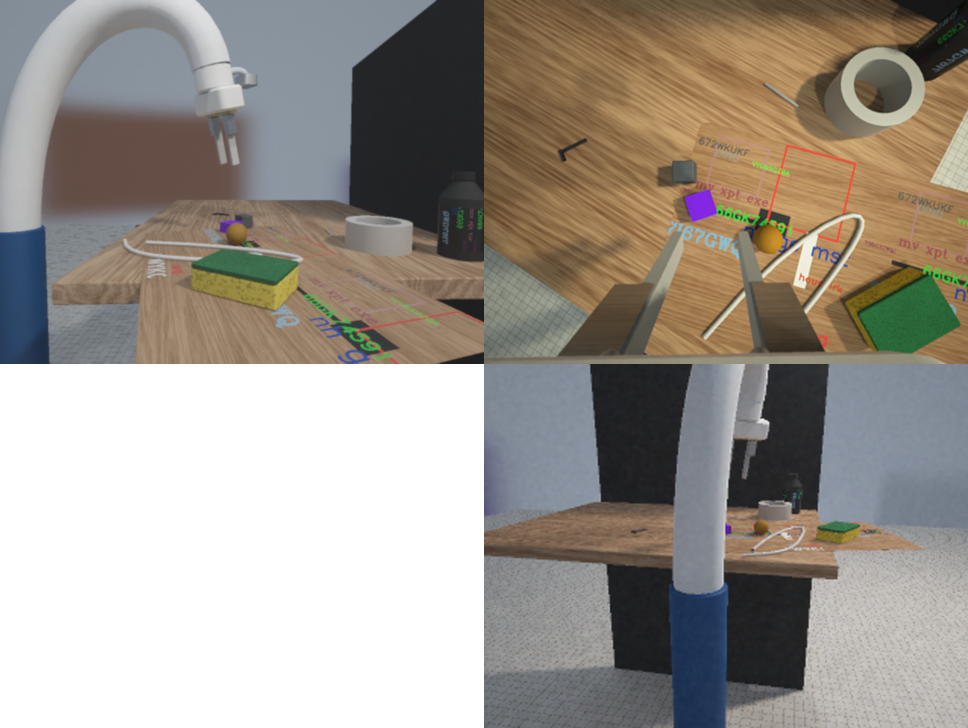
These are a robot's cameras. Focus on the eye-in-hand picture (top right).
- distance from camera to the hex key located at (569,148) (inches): 12
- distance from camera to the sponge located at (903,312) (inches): 10
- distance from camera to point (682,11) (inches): 13
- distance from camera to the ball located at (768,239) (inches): 10
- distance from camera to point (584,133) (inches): 13
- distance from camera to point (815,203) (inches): 12
